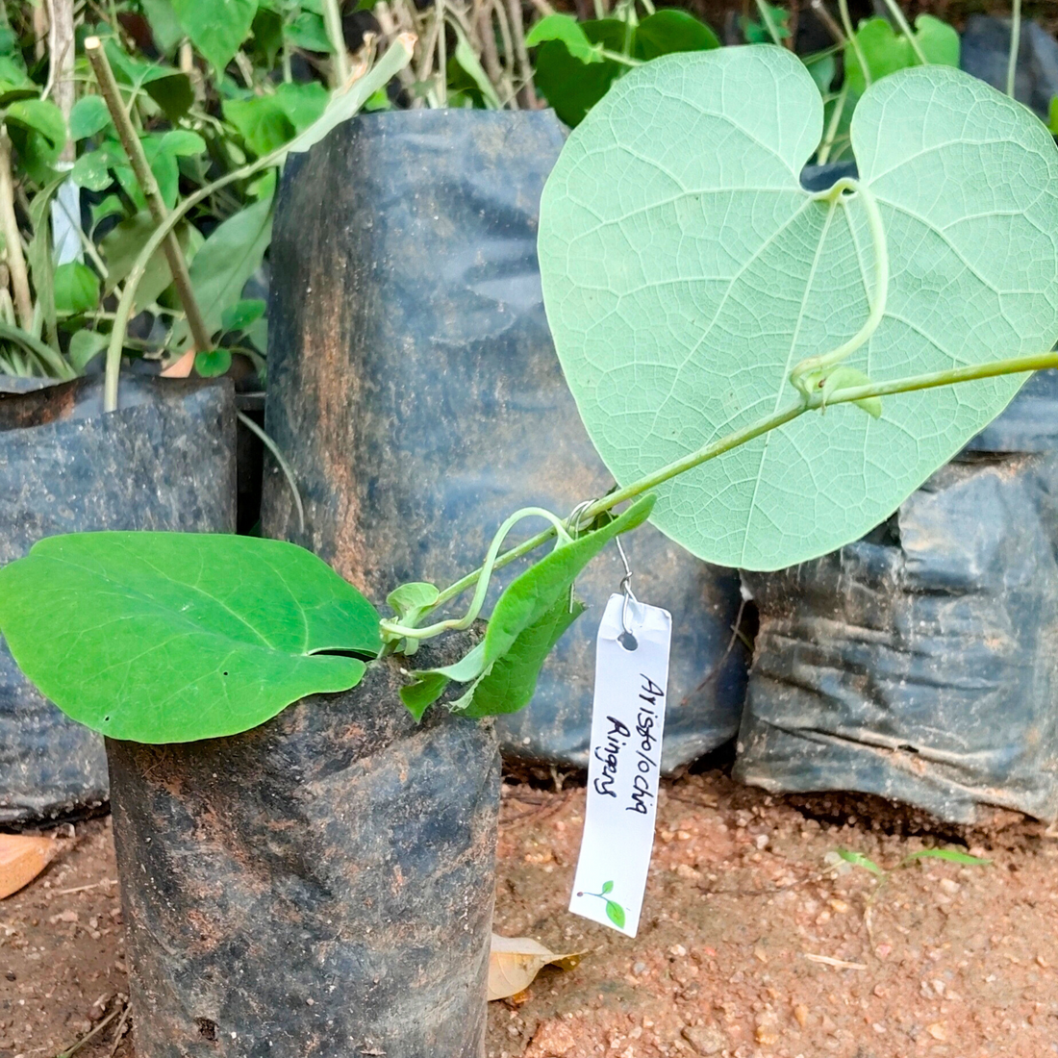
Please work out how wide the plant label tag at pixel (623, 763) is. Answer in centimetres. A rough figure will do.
2
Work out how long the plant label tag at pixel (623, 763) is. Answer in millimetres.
98
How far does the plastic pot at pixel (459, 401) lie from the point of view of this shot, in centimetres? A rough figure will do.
61
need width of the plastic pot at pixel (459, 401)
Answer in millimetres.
130
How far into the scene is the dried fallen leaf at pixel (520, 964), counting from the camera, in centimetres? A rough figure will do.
52
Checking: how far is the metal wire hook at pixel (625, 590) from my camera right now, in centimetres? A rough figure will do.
46
